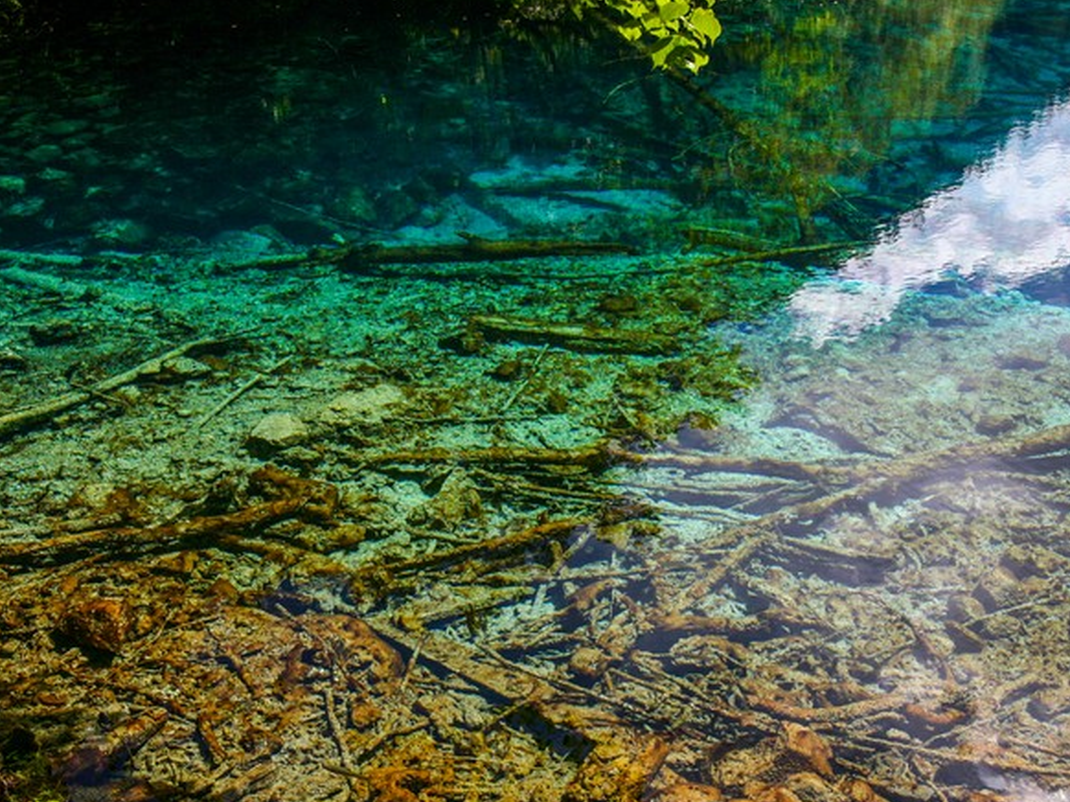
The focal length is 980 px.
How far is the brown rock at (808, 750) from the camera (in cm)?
285.7
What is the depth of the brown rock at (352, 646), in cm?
324.0
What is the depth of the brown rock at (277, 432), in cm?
451.2
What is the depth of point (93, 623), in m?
3.283
